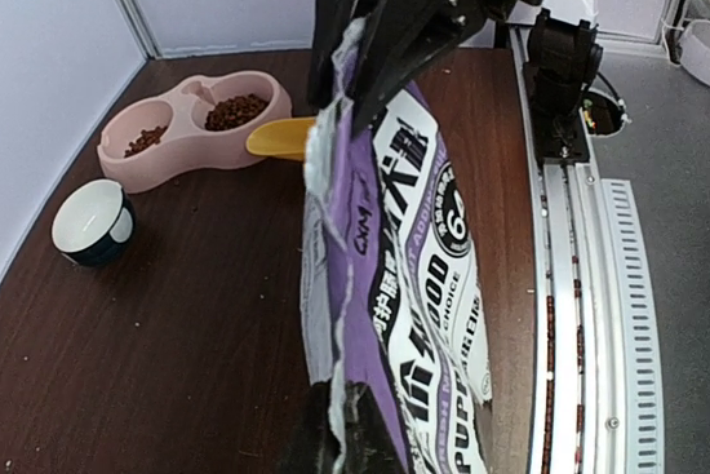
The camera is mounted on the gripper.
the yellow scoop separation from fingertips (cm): 44.6
